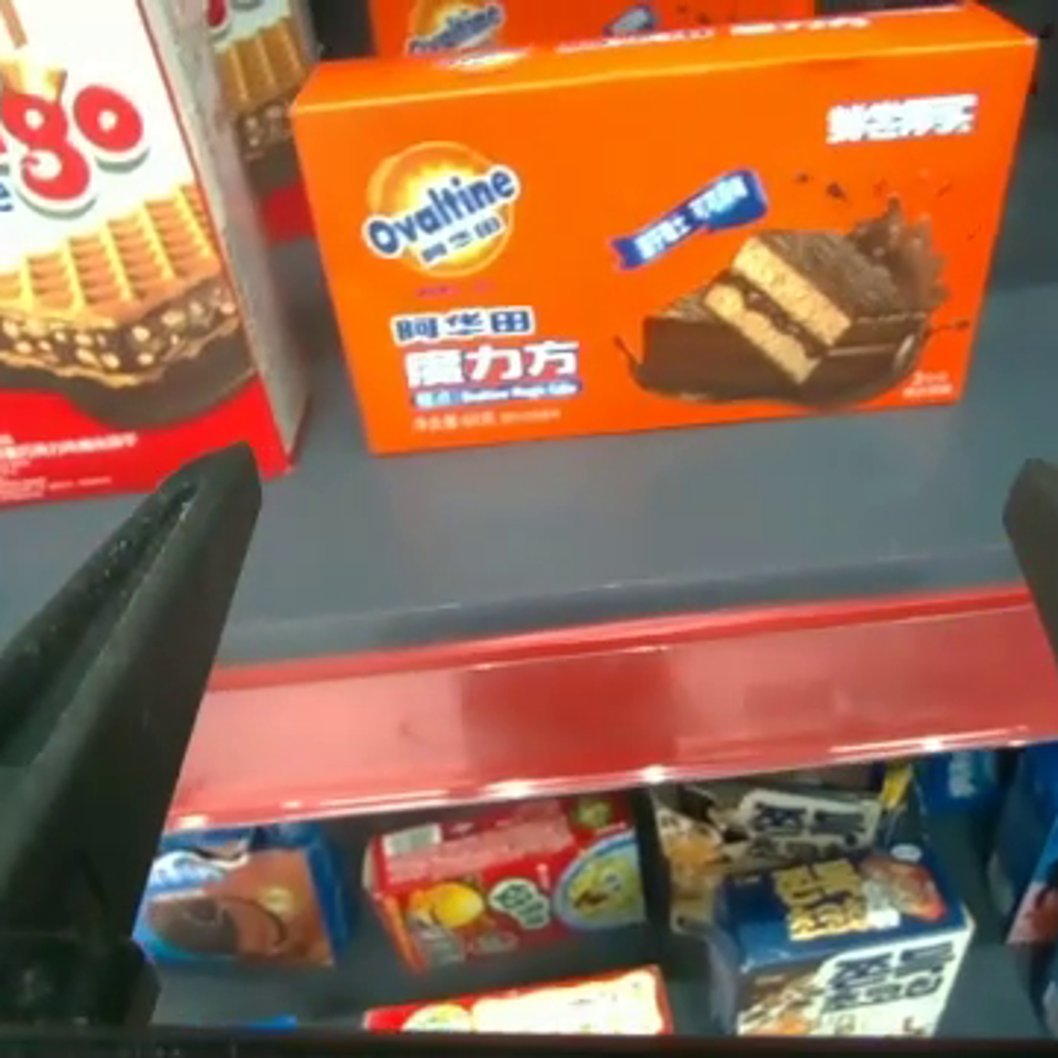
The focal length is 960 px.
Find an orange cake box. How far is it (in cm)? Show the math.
Location: (656, 224)
Endpoints: (324, 259), (1001, 199)
Size in the image = √((1001 - 324)² + (259 - 199)²) = 680 px
True size ≈ 17.0 cm
Depth = focal length × true size / size in the image = 960 × 17.0 / 680 = 24.0 cm
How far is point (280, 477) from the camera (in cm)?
27.4
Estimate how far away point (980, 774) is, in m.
0.60
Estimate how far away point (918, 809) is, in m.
0.60
